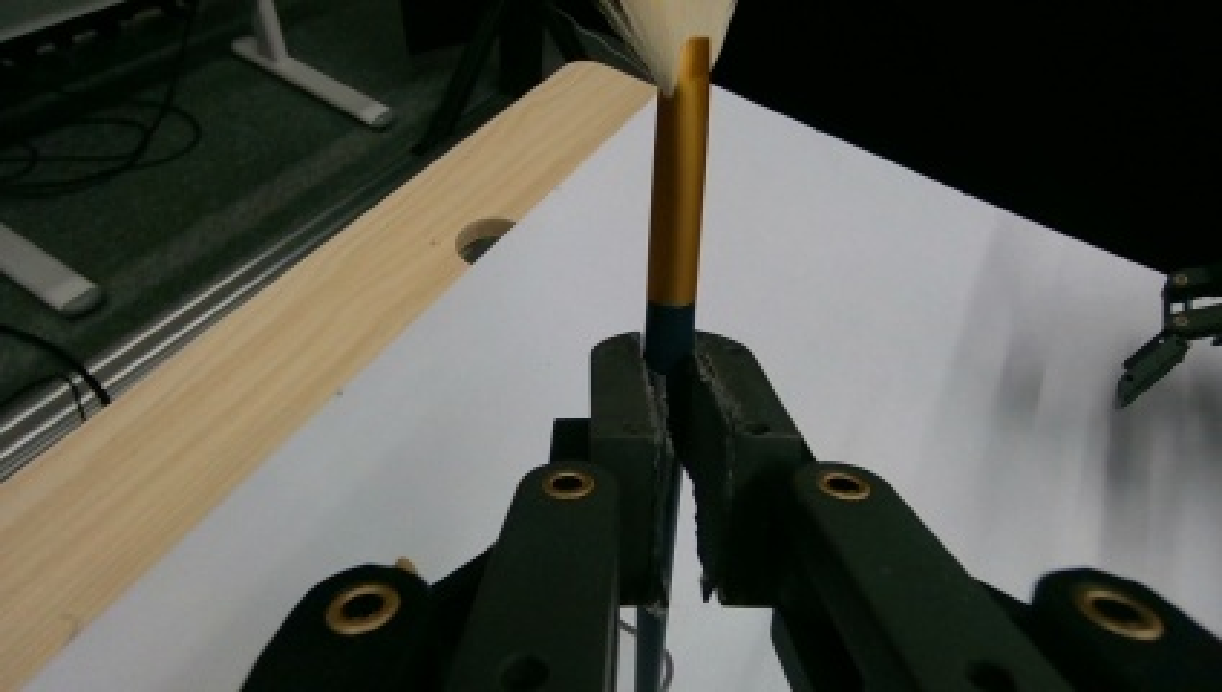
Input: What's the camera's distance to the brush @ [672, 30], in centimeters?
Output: 8.3cm
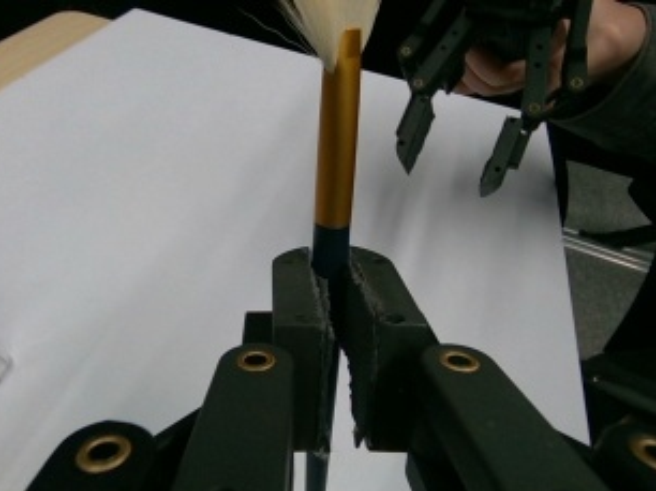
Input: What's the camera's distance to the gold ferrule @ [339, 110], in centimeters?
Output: 8.7cm
